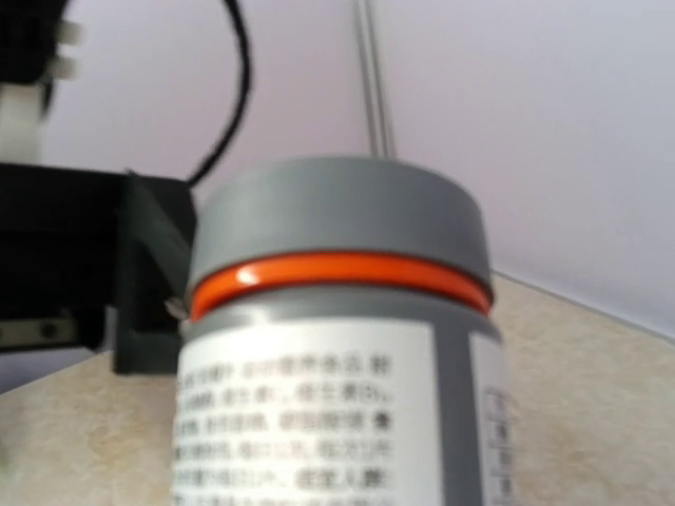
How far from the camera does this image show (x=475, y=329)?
68mm

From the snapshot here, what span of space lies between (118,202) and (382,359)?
133mm

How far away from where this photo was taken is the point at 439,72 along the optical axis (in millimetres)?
788

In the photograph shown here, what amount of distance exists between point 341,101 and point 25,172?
2.645ft

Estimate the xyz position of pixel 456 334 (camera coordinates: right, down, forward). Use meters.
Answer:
(0.015, 0.010, 0.065)

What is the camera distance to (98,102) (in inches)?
27.12

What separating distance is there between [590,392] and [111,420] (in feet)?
1.738

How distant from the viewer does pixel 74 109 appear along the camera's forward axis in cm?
67.3

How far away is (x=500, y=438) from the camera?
0.065m

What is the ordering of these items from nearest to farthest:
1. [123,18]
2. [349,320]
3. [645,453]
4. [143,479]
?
[349,320] < [645,453] < [143,479] < [123,18]

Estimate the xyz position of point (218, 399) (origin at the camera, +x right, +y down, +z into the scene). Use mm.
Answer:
(-14, 18, 64)

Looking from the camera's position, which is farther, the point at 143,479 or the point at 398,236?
the point at 143,479

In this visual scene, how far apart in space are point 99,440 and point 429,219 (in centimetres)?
59.5

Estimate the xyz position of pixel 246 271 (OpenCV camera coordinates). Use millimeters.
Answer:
(-11, 2, 70)

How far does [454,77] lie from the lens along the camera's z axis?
76.5 centimetres

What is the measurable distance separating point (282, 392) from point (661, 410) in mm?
537

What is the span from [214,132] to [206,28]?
6.08 inches

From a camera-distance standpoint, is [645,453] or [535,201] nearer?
[645,453]

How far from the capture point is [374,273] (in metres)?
0.067

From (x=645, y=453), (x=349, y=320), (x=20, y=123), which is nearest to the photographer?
(x=349, y=320)

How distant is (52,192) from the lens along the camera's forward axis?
0.492 ft

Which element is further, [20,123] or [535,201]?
[535,201]

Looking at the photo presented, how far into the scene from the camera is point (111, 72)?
687 mm
